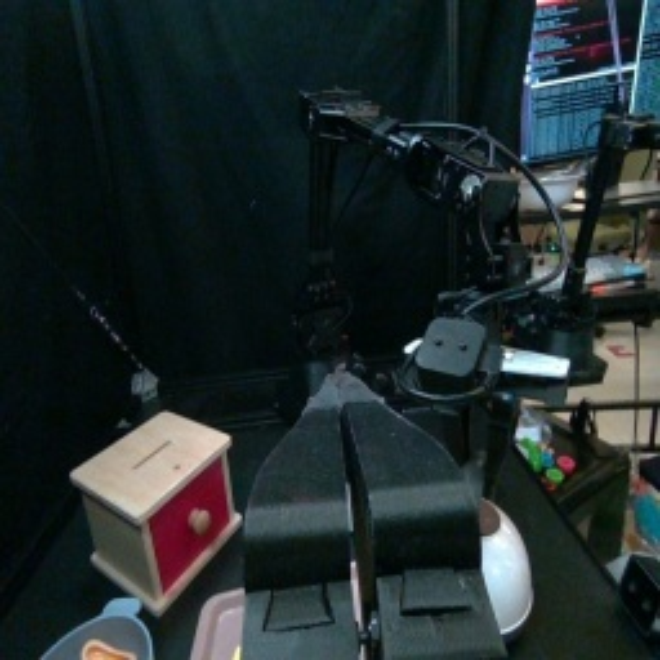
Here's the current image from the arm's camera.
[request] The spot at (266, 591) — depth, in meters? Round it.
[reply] About 0.07 meters from the camera.
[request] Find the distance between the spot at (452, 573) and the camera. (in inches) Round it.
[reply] Somewhere near 3 inches.
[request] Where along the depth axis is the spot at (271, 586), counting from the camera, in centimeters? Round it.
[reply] The spot at (271, 586) sits about 7 centimeters away.
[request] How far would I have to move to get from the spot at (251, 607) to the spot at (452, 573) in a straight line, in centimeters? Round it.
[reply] My estimate is 4 centimeters.
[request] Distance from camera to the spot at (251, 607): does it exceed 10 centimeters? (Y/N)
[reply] N
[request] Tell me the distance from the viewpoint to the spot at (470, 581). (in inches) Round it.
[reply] 3 inches from the camera.
